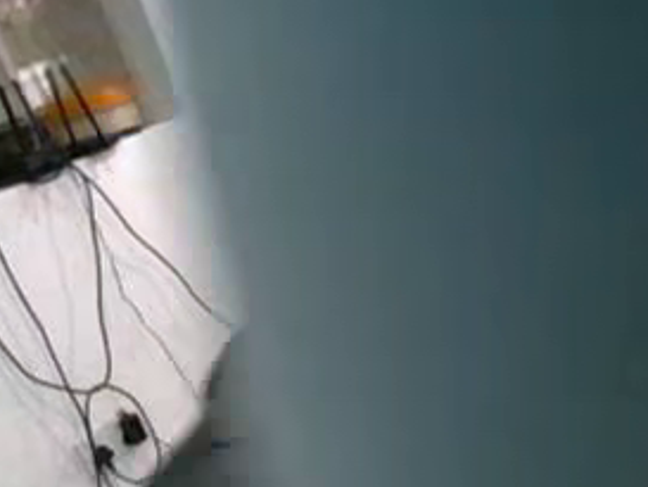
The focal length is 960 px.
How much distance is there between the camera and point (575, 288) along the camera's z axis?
51 millimetres

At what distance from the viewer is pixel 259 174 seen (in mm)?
57

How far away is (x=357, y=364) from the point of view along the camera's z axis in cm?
5.8

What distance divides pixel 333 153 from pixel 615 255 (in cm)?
1.6

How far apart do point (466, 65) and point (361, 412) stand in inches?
0.91

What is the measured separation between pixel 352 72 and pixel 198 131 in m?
0.013

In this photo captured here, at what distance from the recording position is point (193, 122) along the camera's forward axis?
0.197 ft

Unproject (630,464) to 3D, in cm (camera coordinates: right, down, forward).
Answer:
(1.8, 1.3, 5.4)

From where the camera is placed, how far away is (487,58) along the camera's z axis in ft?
0.155

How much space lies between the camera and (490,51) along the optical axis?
4.7cm

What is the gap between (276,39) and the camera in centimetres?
5.2

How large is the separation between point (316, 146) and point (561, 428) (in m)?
0.021

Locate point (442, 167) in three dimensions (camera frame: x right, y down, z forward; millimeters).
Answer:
(6, -4, 51)

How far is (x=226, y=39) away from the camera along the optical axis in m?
0.055

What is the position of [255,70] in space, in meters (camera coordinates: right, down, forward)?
(-0.004, -0.010, 0.054)

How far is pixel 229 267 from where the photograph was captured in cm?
6.4
